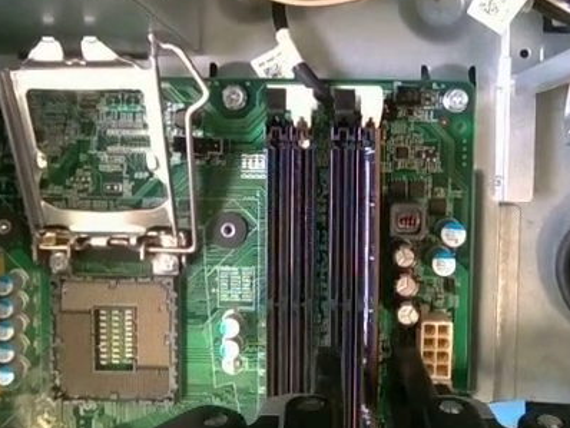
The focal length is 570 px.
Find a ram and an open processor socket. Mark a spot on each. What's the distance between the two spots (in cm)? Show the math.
Ram: at (367, 271), depth ≈ 17.2 cm
Open processor socket: at (113, 334), depth ≈ 18.8 cm
Offset across the image ≈ 8.6 cm
Depth offset = 18.8 - 17.2 = 1.6 cm
Total distance = sqrt(offset across the image^2 + depth offset^2) = sqrt(8.6^2 + 1.6^2) = 8.7 cm
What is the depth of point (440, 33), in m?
0.20
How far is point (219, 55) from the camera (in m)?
0.19
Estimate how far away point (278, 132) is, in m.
0.17
